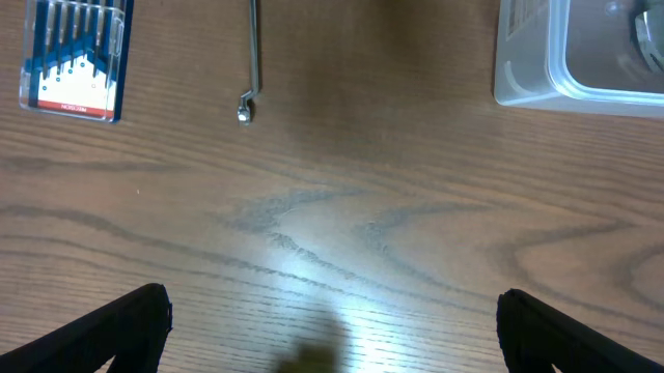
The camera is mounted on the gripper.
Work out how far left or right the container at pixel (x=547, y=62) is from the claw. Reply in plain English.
It comes to 4.3 in right.
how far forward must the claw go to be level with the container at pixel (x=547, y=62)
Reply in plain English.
4.4 in.
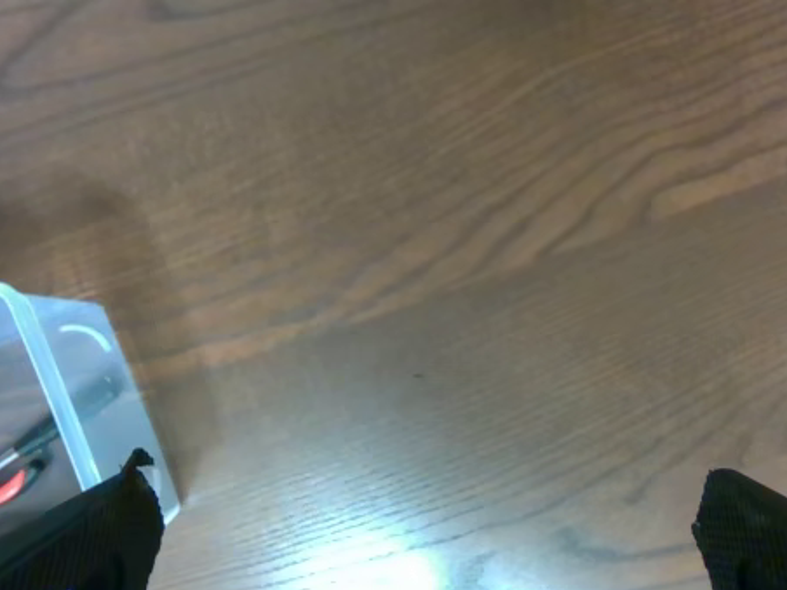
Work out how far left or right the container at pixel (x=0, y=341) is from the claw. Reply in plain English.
It comes to 12.0 in left.
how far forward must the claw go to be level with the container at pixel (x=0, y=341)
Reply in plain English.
11.1 in.
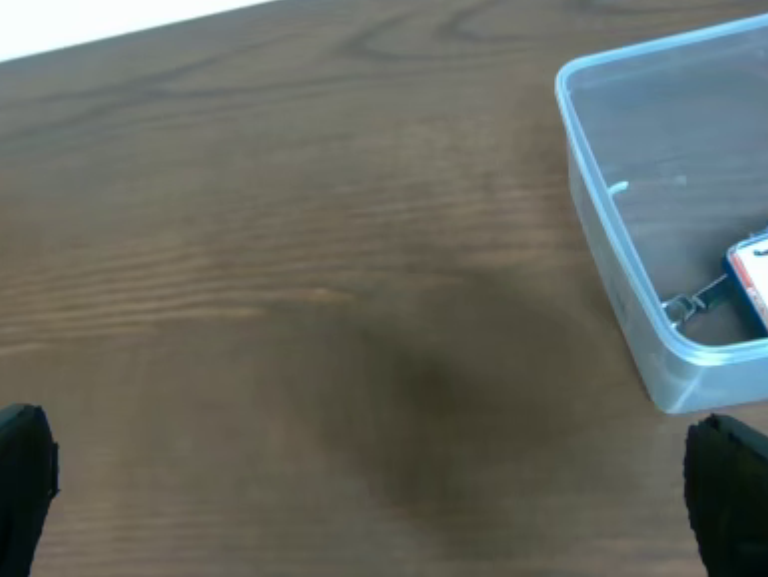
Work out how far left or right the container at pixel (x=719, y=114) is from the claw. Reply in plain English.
It comes to 9.0 in right.
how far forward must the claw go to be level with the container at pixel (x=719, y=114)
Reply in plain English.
13.5 in.
